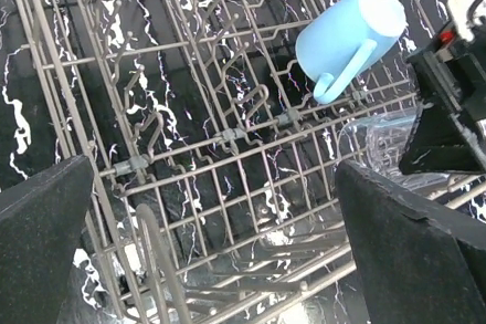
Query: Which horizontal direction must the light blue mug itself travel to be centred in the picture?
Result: Left
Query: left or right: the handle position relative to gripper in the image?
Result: Right
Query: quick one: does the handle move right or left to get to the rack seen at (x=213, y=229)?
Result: Left
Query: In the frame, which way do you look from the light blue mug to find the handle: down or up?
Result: Down
